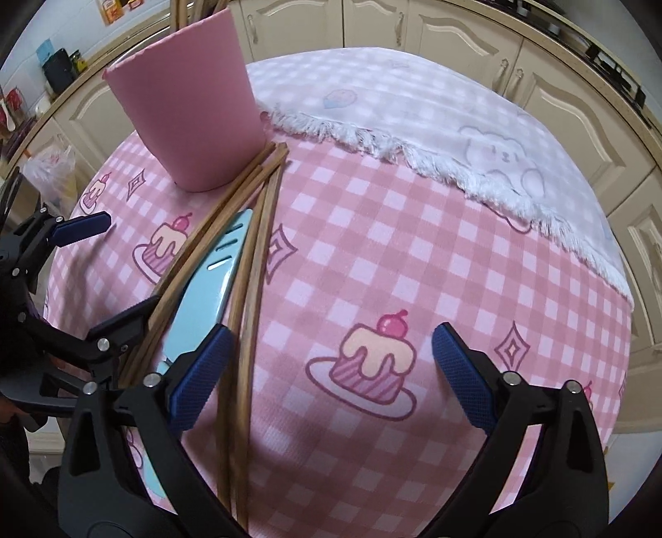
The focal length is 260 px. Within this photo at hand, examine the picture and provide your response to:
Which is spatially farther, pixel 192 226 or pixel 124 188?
pixel 124 188

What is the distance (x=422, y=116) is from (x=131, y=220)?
251 mm

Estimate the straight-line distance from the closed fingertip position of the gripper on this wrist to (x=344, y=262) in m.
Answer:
0.033

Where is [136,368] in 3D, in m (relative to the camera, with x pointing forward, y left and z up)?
(0.106, 0.117, -0.067)

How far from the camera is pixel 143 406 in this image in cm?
5.0

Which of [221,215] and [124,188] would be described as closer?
[221,215]

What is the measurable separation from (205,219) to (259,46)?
1056mm

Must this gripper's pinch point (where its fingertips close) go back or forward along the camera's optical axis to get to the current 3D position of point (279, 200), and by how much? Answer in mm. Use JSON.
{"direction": "forward", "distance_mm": 23}

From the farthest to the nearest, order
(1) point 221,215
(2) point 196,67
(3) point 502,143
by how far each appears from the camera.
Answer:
(3) point 502,143, (1) point 221,215, (2) point 196,67

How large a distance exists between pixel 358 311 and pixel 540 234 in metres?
0.139

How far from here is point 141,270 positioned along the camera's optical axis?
0.451 ft

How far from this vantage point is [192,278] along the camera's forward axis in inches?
5.06

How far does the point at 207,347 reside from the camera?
0.090m

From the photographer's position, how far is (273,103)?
193mm

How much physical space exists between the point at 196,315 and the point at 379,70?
10.87 inches

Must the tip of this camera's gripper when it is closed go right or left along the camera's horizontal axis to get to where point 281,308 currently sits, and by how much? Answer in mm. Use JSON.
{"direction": "left", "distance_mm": 27}

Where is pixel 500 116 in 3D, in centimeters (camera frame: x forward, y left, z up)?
(18.4, -16.5, 13.6)

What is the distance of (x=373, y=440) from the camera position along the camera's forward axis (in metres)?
0.096

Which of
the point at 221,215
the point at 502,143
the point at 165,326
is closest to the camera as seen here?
the point at 165,326

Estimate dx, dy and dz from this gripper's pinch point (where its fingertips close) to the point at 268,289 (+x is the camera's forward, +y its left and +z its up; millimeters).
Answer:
(0, 35, 19)

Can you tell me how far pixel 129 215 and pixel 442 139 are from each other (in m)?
0.256

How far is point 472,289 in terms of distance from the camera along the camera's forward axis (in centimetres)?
12.3

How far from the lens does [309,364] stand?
11.3cm

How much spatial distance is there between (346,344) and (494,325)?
8.1 cm

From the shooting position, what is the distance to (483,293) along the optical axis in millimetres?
122

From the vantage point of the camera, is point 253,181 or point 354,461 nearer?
point 354,461

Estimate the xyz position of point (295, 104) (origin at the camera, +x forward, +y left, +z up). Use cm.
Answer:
(19.1, 3.3, 12.9)
